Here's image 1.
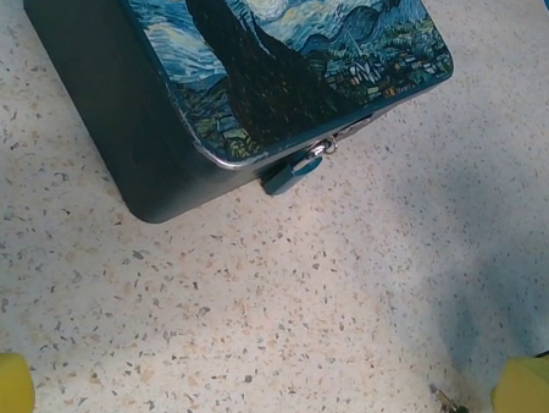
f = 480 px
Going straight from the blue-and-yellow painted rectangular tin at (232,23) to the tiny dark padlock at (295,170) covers 8.2 cm.
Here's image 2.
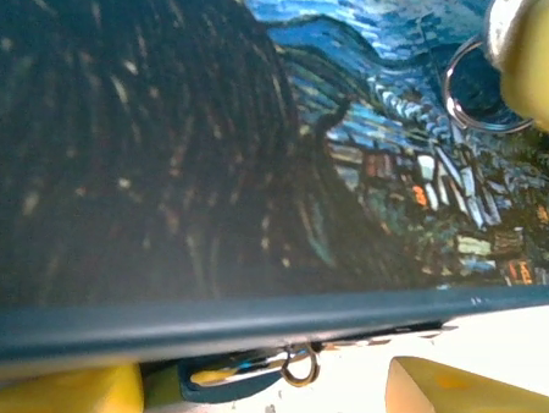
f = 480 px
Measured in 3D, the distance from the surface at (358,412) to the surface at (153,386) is 6.7 cm.
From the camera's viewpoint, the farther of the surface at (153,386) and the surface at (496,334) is the surface at (496,334).
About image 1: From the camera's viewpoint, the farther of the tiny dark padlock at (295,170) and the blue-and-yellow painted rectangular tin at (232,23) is the tiny dark padlock.
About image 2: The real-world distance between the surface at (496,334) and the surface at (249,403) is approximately 13.0 cm.
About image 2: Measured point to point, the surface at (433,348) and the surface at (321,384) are 5.7 cm apart.
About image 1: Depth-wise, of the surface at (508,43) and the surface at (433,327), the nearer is the surface at (433,327).
